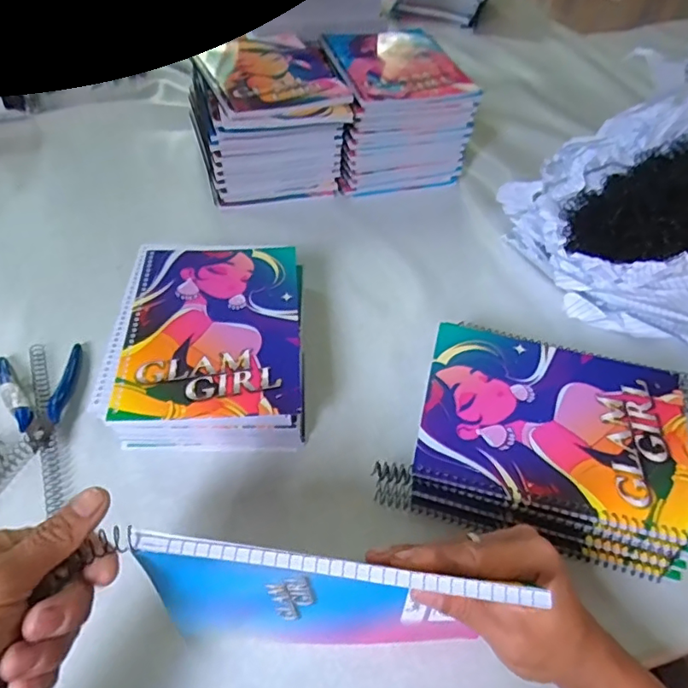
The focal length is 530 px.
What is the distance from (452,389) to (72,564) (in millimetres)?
281

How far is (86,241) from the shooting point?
60.6 cm

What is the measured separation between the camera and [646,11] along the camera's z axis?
4.551ft

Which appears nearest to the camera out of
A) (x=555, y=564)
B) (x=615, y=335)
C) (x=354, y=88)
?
(x=555, y=564)

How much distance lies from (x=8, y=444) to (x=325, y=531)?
266 mm

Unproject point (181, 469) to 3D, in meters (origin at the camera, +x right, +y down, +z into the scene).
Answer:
(-0.131, 0.101, 0.427)

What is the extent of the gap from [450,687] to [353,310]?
0.34 meters

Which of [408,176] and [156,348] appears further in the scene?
[408,176]

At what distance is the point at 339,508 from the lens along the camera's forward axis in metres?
0.41

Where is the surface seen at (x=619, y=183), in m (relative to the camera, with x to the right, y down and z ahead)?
(0.312, -0.183, 0.602)

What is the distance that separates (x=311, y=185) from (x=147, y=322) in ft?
1.02

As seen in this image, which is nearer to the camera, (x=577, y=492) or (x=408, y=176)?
(x=577, y=492)

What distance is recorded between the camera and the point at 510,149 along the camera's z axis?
751 mm

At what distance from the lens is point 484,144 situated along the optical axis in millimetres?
770

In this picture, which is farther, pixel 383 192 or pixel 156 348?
pixel 383 192

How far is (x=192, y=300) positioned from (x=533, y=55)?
0.89 m

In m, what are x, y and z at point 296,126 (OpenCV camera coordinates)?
(-0.054, -0.248, 0.607)

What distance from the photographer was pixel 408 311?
55.0 centimetres

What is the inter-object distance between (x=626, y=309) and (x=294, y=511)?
378 mm

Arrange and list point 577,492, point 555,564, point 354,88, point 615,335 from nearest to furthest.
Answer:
point 555,564, point 577,492, point 615,335, point 354,88

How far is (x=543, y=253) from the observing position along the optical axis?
1.880ft

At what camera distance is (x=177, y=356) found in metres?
0.44

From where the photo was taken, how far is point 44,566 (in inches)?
8.94
